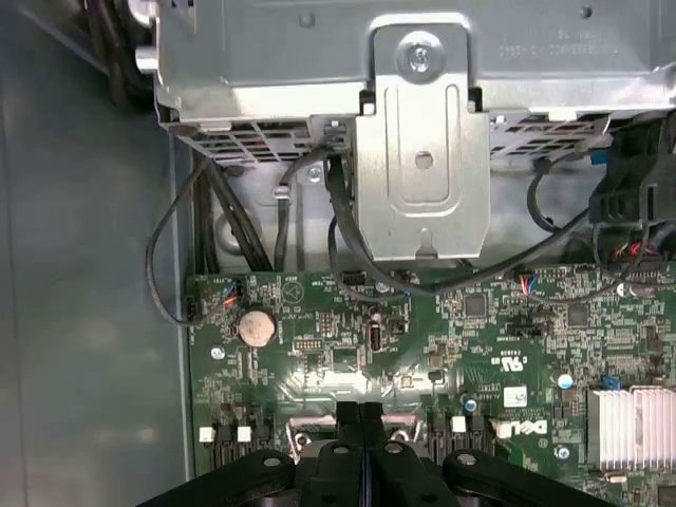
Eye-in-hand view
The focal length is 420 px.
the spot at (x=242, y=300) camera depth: 0.230 metres
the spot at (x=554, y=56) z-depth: 0.150 metres
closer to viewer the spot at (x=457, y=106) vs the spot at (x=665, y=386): the spot at (x=457, y=106)
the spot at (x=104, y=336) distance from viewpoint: 0.155 metres
